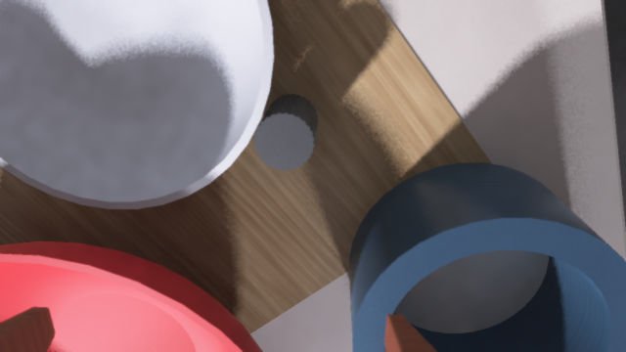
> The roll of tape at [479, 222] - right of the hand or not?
yes
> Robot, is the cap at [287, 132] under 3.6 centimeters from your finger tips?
no
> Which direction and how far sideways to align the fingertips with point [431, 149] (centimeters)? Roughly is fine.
7 centimeters right
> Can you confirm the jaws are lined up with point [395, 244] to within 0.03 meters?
no
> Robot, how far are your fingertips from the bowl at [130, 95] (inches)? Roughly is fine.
around 4 inches
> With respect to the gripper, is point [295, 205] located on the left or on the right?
right
